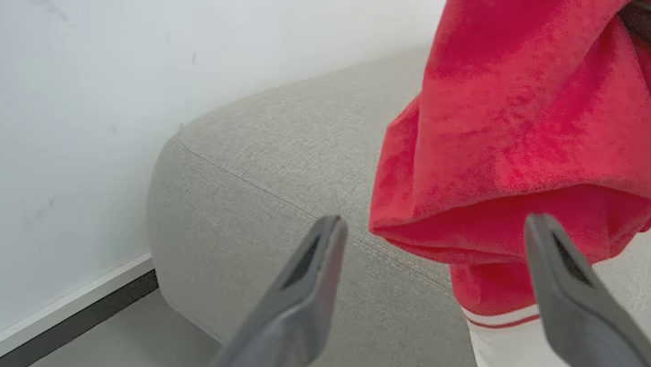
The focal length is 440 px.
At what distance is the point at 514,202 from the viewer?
0.168 metres

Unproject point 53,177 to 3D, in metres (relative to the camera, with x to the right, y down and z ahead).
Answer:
(-0.319, -0.006, 0.599)

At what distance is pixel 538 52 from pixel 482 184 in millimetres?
52

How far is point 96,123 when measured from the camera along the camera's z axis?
0.612 meters

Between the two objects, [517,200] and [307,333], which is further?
[517,200]

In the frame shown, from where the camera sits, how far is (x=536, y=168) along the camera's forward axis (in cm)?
15.4

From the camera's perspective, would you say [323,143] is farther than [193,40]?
No

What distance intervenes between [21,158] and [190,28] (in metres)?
0.258

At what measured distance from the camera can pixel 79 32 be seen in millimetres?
558

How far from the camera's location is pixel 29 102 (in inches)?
21.56

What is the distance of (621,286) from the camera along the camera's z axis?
34.2cm

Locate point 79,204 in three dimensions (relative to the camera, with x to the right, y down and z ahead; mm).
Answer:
(-310, 28, 637)

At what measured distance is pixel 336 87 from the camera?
1.991ft

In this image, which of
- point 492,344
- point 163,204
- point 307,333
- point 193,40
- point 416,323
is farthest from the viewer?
point 193,40

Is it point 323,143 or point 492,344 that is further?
point 323,143

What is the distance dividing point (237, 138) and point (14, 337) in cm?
39.3

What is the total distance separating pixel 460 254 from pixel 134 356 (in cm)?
62.1

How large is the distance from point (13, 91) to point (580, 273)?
59.7 centimetres

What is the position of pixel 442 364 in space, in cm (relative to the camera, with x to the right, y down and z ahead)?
(9.5, 14.9, 34.6)

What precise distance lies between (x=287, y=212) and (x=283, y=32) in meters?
0.445

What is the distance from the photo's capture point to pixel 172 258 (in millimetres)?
561

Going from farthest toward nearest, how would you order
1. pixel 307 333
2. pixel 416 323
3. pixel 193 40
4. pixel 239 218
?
pixel 193 40
pixel 239 218
pixel 416 323
pixel 307 333

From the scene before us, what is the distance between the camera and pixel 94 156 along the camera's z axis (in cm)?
62.8
